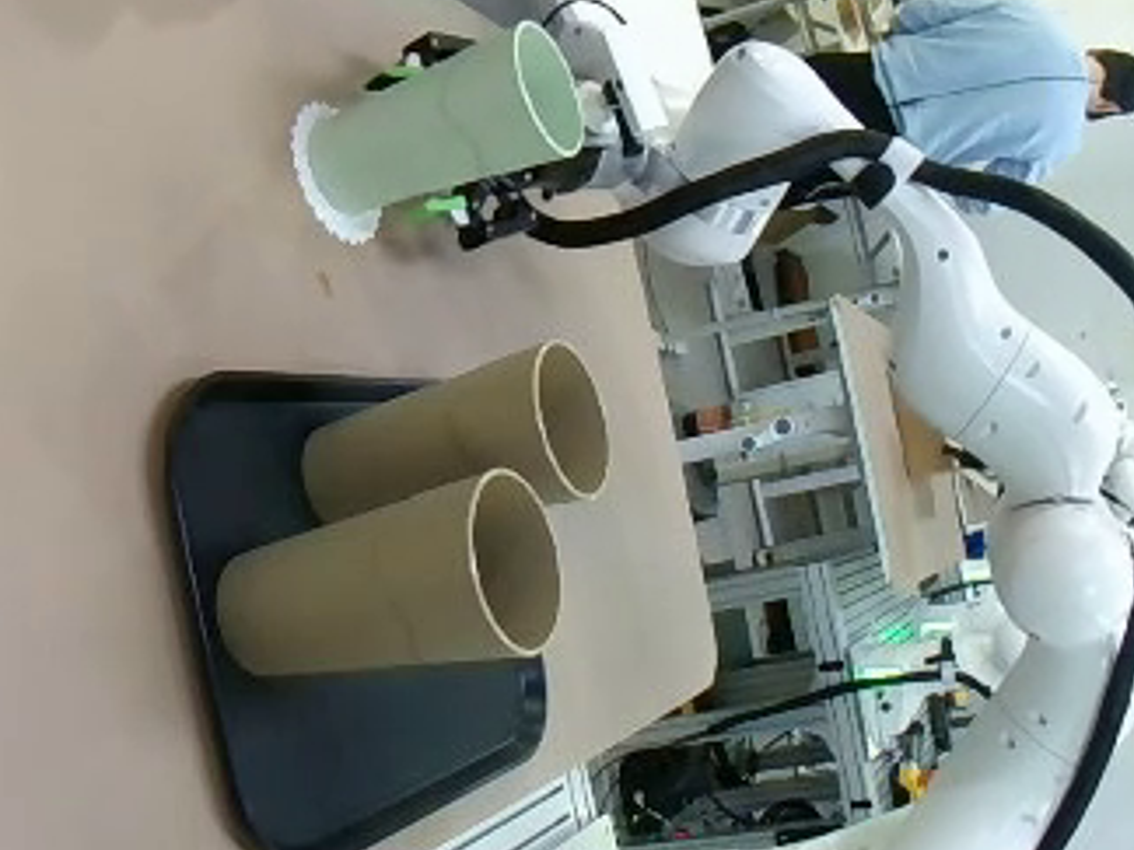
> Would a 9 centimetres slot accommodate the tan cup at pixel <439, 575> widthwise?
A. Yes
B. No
A. Yes
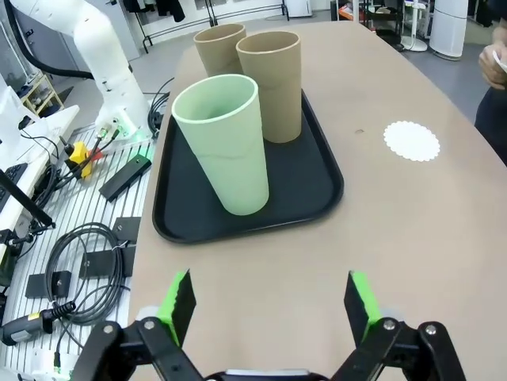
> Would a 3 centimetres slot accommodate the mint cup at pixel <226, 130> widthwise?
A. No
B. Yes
A. No
